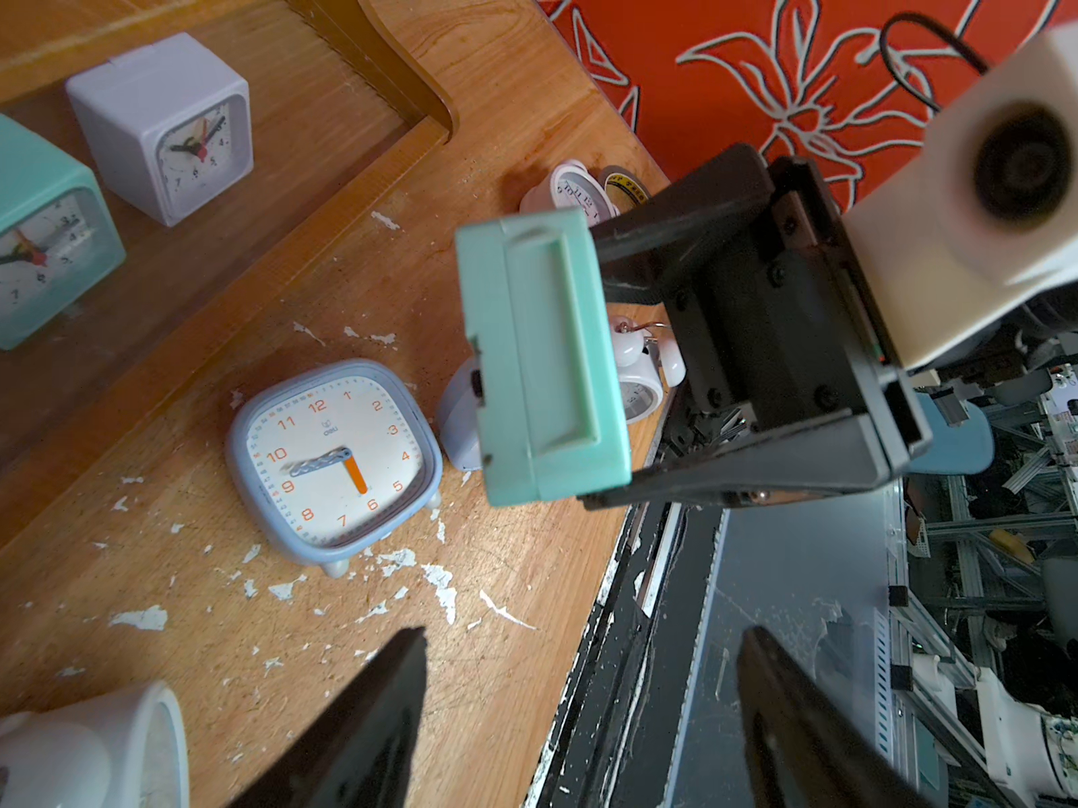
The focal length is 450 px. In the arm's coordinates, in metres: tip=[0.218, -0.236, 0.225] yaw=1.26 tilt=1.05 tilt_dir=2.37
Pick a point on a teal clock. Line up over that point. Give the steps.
Teal clock: at (54, 250)
Where the gripper would land: (341, 623)
Error right in the picture ≈ -0.143 m
Error up in the picture ≈ 0.127 m
Picture right, in the arm's axes = (cos(yaw), sin(yaw)) = (cos(1.26), sin(1.26)) = (0.306, 0.952)
Picture up, in the arm's axes = (-sin(yaw), cos(yaw)) = (-0.952, 0.306)
Move = error right × picture right + error up × picture up = -0.143 × (0.306, 0.952) + 0.127 × (-0.952, 0.306) = (-0.165, -0.097) m
Goal = tip + move = (0.218, -0.236) + (-0.165, -0.097) = (0.053, -0.333) m
Length of the move = √((-0.165)² + (-0.097)²) = 0.191 m
Lined up before the move (within 0.02 m)? 0.191 ≥ 0.02, so no
